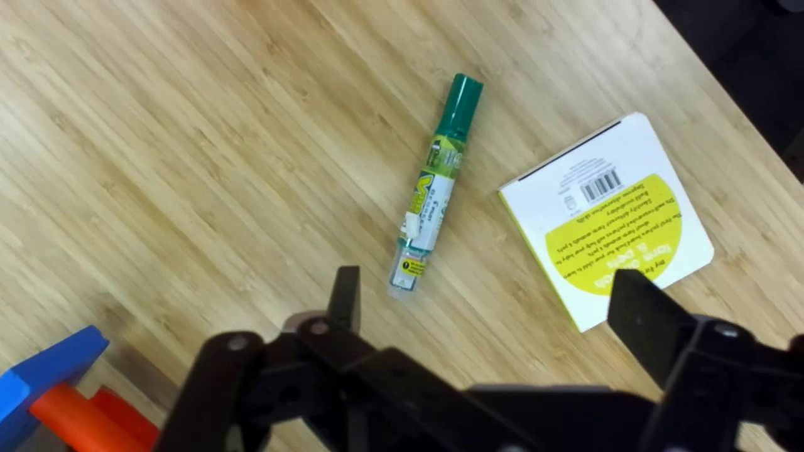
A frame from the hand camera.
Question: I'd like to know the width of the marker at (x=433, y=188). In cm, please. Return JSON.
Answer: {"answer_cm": 2.0}

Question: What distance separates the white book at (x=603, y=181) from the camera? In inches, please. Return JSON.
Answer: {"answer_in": 10.4}

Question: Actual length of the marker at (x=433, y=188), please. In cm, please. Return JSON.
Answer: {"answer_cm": 12.7}

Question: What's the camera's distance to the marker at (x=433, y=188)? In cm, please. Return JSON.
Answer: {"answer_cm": 26.0}

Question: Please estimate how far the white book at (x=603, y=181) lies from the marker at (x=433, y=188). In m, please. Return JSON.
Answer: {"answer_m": 0.099}

